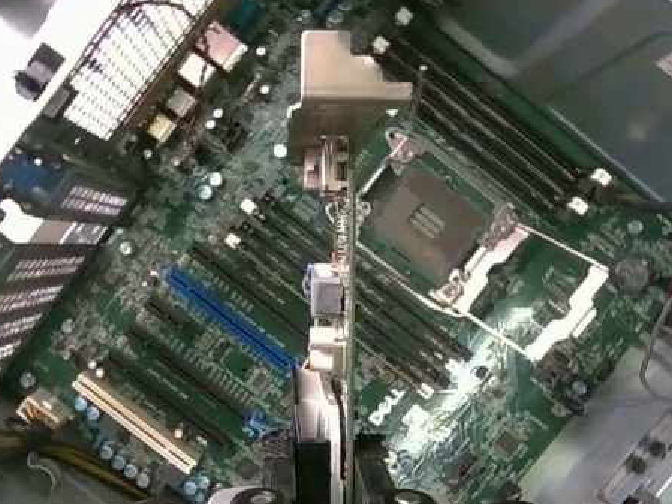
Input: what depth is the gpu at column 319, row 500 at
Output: 5.3 in
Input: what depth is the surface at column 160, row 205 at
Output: 13.4 in
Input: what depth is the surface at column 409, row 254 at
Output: 13.7 in
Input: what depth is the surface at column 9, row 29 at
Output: 13.7 in
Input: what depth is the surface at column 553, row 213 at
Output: 13.7 in
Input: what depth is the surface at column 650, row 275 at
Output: 14.2 in
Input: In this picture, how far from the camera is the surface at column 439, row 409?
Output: 13.9 in
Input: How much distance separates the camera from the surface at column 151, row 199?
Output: 13.4 in
